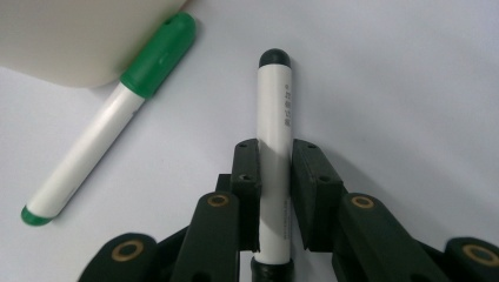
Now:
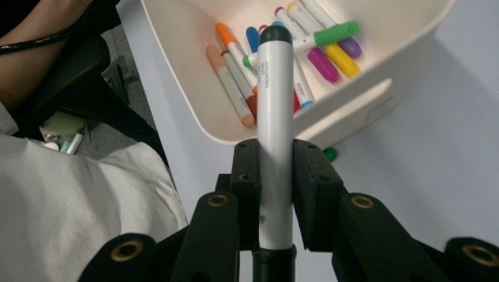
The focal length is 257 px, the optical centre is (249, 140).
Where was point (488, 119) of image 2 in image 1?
out of view
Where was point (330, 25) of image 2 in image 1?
out of view
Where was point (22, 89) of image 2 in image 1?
out of view
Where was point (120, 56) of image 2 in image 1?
out of view
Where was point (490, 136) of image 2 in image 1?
out of view
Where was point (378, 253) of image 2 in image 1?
on the gripper
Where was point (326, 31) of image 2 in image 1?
out of view
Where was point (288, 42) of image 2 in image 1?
moved
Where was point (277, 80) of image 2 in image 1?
moved
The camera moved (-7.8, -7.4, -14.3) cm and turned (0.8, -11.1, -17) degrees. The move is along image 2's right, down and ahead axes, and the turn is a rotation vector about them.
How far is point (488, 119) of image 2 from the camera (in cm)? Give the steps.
In image 1: out of view, so can't triangulate
Depth by eye ≈ 24.0 cm
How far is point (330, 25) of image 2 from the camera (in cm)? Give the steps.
In image 1: out of view, so can't triangulate
Depth by eye ≈ 30.1 cm
